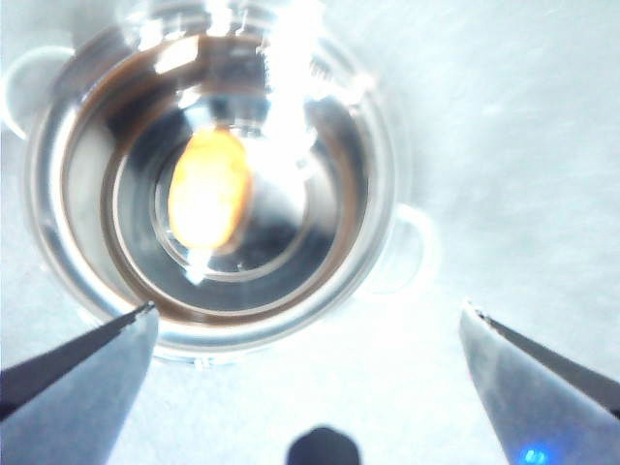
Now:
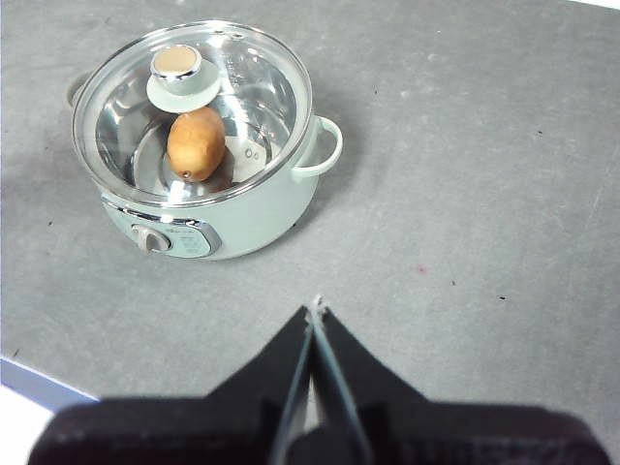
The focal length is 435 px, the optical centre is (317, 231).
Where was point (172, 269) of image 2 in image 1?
hidden
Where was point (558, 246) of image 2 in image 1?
out of view
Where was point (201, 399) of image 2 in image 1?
on the gripper
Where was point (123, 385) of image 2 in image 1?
out of view
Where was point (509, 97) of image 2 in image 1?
out of view
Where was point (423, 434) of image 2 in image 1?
on the gripper
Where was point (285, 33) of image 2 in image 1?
out of view
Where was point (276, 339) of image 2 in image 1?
on the gripper
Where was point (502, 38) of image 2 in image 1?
out of view
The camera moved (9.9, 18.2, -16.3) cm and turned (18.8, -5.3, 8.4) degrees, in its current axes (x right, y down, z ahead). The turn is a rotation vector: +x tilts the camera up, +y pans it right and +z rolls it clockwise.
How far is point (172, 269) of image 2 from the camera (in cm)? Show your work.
Match in image 1: hidden, so can't triangulate
Depth by eye ≈ 50.6 cm
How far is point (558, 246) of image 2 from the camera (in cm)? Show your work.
Match in image 1: out of view, so can't triangulate
Depth by eye ≈ 50.5 cm
